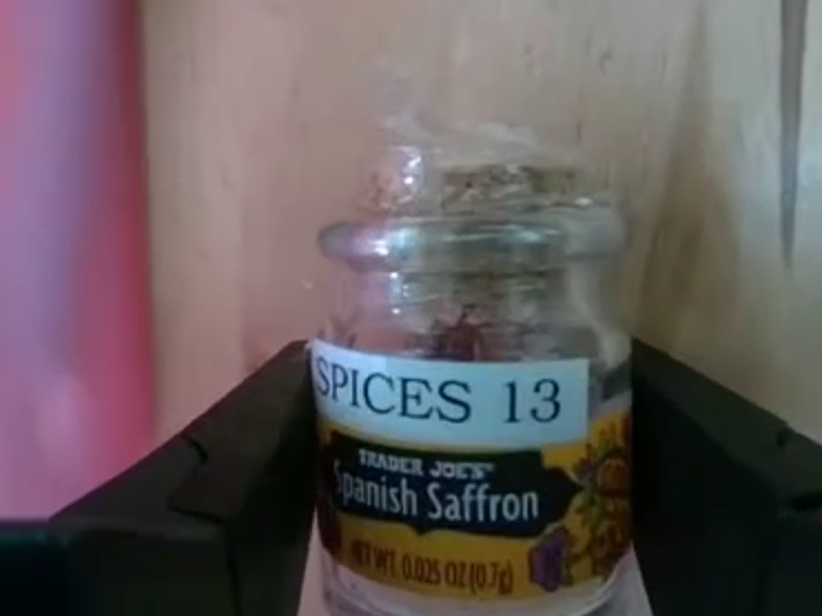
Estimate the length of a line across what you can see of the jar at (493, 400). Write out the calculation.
Actual size ≈ 3.6 cm
Endpoints: (318, 402), (630, 399)
Size in the image = √((630 - 318)² + (402 - 399)²) = 312 px
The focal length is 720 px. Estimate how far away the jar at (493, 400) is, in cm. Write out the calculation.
Depth = focal length × actual size / size in the image = 720 × 3.6 / 312 = 8.3 cm
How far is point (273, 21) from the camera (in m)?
0.117
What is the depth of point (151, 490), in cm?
6.2
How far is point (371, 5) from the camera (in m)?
0.113
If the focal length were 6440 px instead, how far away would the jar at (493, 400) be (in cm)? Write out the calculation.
Depth = focal length × actual size / size in the image = 6440 × 3.6 / 312 = 74.3 cm
